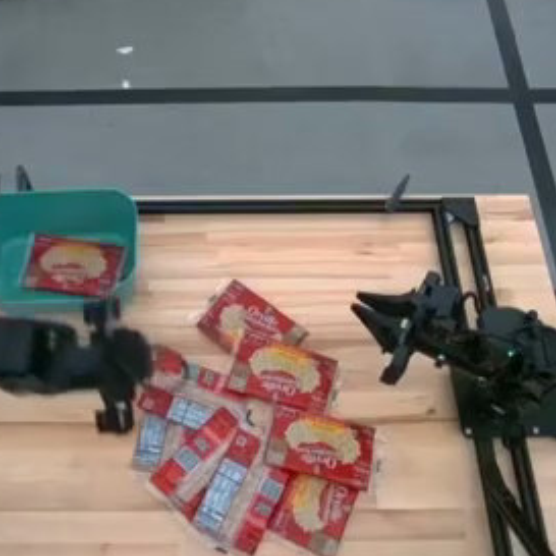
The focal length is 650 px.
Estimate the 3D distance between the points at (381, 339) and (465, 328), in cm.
10.9
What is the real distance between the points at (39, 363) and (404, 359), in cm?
45.2
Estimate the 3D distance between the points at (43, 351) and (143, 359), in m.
0.13
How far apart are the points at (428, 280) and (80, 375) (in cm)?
50.2
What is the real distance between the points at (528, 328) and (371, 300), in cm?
20.9
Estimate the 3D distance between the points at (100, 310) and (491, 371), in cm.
52.3
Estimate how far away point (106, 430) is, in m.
0.86
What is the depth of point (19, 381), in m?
0.72
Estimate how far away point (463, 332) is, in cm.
86.3
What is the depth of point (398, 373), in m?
0.84
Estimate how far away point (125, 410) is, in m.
0.86
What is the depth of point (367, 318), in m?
0.90
